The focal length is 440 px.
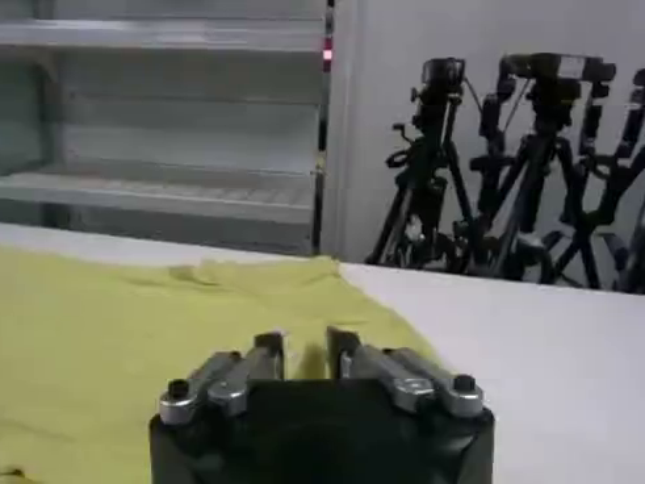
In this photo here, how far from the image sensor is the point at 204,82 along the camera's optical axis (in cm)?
127.8

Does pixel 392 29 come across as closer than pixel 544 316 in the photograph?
No

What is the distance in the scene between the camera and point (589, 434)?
26.6cm

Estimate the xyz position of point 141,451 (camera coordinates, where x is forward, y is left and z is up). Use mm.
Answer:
(223, 97, -112)

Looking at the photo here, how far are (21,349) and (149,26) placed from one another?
2.725 feet

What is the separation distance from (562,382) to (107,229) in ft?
4.650

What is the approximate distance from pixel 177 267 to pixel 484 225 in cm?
82.8

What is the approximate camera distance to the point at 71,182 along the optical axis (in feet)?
3.638

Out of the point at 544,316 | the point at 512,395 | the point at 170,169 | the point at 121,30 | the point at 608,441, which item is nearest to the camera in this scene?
the point at 608,441

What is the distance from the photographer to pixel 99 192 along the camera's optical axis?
1.028 metres

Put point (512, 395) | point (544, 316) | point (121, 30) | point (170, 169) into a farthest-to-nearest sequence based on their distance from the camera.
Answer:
point (170, 169) > point (121, 30) > point (544, 316) > point (512, 395)

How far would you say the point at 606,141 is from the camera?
139.9 cm

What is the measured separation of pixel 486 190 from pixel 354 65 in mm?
597

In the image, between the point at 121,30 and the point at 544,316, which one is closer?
the point at 544,316

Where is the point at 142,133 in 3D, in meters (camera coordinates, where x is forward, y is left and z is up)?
(1.341, 0.568, 0.340)

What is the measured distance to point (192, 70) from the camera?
127.1cm

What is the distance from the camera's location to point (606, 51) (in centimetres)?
133.2

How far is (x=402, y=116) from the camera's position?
1389 millimetres

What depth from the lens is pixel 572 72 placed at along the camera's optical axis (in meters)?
0.988

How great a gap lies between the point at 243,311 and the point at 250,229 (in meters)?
1.004

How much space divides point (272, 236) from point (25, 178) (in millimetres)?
709

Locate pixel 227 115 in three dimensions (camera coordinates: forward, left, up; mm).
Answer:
(1299, 286, 380)

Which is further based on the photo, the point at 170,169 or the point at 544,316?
the point at 170,169
